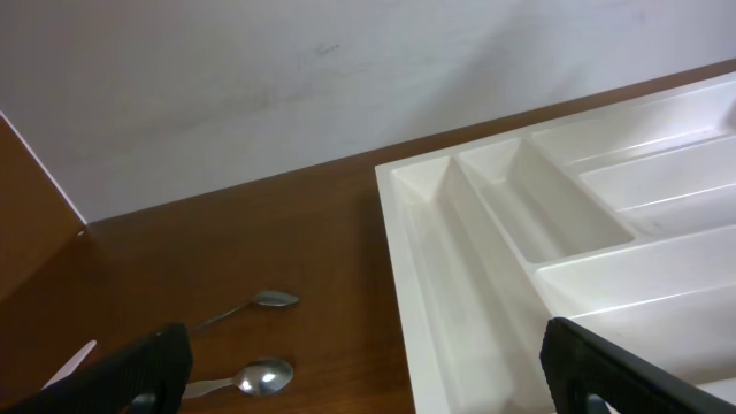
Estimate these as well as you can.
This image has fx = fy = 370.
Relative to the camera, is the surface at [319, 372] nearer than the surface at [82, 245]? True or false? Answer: True.
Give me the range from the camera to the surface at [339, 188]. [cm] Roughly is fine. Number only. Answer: 53
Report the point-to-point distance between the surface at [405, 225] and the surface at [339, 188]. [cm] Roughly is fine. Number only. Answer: 21
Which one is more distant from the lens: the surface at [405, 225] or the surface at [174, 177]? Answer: surface at [174, 177]
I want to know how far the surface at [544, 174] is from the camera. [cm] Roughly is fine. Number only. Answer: 38
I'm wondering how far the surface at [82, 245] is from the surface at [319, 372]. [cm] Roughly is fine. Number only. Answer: 52
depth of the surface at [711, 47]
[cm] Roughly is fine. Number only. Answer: 56
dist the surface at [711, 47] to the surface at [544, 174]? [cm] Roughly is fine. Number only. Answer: 43
